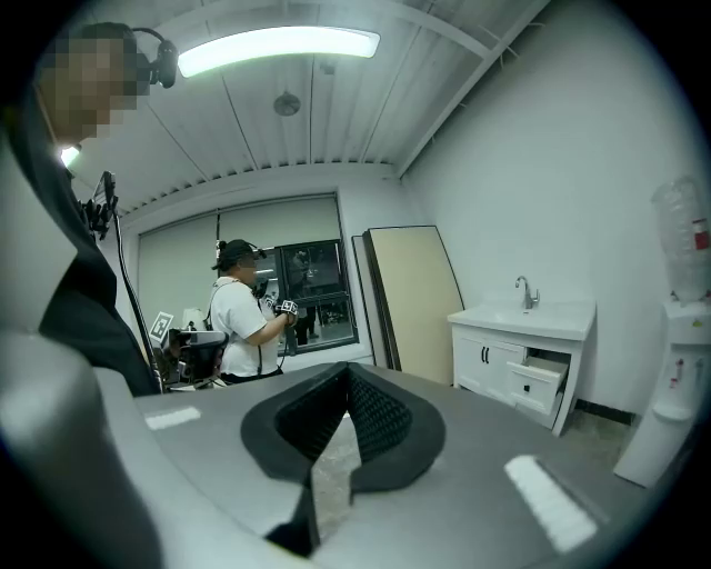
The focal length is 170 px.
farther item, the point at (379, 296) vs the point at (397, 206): The point at (397, 206)
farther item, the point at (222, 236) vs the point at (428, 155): The point at (222, 236)
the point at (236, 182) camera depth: 1.91m
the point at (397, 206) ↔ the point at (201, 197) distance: 2.92m
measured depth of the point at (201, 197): 1.80m
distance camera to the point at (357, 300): 2.27m
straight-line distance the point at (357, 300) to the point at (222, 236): 2.20m
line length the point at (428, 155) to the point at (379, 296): 2.00m
